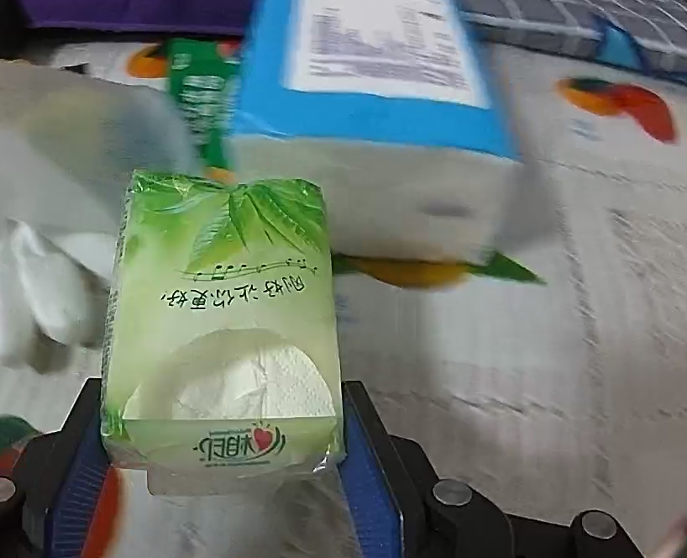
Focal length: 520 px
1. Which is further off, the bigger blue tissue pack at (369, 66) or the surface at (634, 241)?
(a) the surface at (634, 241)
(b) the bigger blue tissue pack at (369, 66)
a
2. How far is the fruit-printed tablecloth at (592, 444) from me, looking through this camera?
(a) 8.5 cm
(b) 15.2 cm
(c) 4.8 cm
b
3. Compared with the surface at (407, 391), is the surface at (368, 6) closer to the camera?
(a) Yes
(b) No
b
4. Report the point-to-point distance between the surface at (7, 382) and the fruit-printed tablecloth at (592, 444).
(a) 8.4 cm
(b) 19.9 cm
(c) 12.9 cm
b
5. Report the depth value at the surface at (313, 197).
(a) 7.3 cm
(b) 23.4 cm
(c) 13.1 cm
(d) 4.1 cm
c
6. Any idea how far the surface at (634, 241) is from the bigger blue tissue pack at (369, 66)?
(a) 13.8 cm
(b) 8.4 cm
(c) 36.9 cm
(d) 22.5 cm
a
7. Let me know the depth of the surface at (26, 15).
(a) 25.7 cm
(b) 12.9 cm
a
